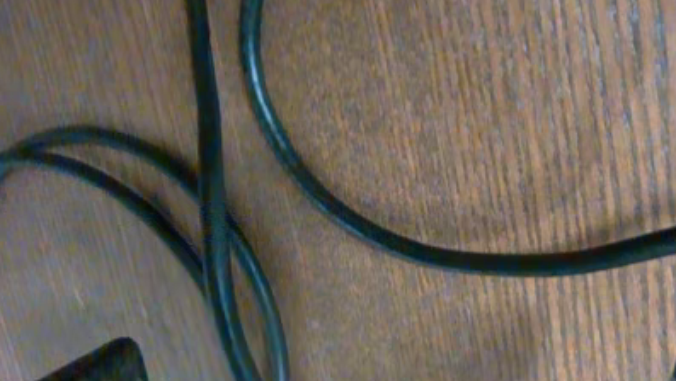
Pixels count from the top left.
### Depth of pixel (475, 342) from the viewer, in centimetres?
Its depth is about 14.9 centimetres.

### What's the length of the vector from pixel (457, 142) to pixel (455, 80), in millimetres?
16 millimetres

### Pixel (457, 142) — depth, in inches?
It's roughly 5.4 inches from the lens.

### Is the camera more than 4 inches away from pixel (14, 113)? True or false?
True

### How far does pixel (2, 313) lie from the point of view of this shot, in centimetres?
It's about 23.7 centimetres away.

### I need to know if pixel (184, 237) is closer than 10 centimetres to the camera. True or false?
False

